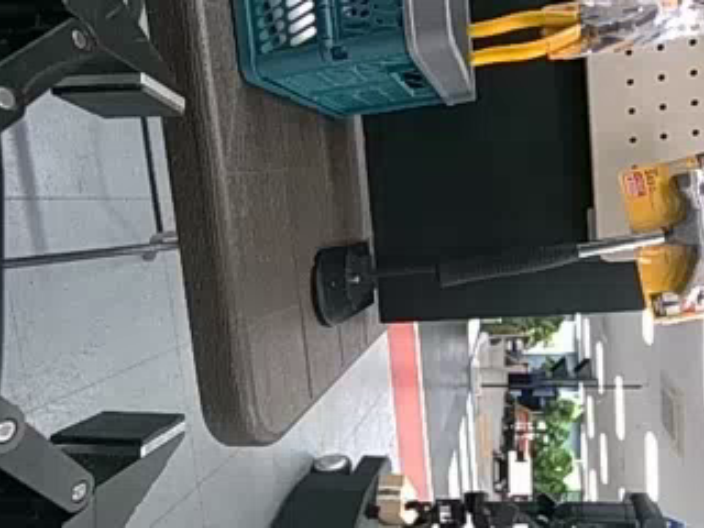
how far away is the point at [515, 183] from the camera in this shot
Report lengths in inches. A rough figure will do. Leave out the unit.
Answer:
20
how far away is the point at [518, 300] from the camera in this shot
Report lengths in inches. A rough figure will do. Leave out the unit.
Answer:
21
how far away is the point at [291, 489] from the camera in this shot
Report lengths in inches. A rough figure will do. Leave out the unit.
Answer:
70
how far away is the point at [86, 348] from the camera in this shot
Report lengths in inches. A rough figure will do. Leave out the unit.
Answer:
41
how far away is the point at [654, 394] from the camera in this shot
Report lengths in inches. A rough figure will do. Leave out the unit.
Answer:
149
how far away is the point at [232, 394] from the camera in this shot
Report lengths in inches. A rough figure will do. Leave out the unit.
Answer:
13
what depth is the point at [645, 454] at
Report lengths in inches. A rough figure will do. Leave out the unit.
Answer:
151
